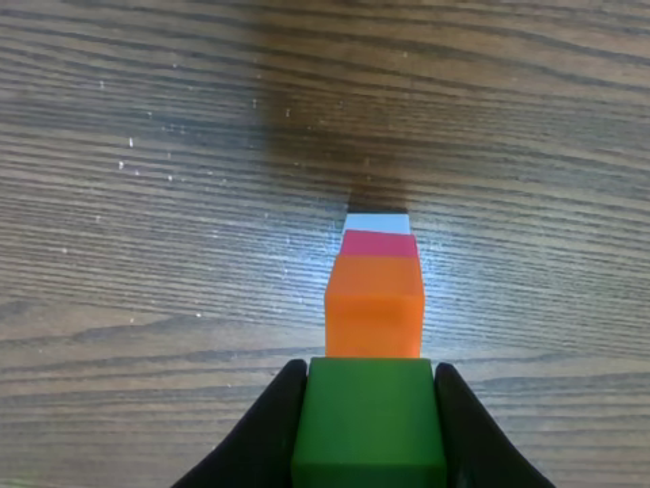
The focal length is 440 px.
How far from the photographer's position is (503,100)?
0.531ft

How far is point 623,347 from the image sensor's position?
19.1 centimetres

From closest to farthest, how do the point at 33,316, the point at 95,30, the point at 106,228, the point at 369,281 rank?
the point at 369,281, the point at 95,30, the point at 106,228, the point at 33,316

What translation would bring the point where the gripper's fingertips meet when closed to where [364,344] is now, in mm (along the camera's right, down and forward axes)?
(1, -4, 23)

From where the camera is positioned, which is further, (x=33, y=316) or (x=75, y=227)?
(x=33, y=316)

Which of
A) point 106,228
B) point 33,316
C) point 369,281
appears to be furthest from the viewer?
point 33,316

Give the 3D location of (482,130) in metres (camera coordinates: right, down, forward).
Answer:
(0.061, -0.044, 0.167)

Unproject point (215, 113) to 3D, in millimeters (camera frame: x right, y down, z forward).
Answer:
(-42, -51, 177)

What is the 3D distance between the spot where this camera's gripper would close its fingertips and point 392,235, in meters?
0.07

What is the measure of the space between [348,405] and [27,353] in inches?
8.32

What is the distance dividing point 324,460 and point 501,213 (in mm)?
135

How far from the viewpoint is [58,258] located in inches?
8.25

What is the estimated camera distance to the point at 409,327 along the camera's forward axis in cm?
11.9

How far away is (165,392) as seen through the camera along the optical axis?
0.757ft

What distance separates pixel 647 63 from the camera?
0.495 ft

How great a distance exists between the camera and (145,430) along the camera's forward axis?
24.2 cm

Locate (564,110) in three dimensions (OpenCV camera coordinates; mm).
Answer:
(91, -51, 160)

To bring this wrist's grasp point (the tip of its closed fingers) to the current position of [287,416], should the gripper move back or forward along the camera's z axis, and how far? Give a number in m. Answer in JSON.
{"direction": "back", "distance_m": 0.019}

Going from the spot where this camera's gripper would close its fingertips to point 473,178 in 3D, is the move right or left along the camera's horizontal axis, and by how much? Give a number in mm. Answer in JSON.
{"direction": "right", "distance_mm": 50}

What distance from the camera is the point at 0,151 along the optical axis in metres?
0.19

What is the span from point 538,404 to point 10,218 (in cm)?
25.7

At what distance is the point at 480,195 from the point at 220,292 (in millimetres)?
121

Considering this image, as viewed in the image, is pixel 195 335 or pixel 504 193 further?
pixel 195 335

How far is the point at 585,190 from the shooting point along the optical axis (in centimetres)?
16.9

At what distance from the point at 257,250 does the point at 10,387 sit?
0.512 ft

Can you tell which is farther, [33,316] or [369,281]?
[33,316]

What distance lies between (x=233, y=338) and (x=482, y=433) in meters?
0.16
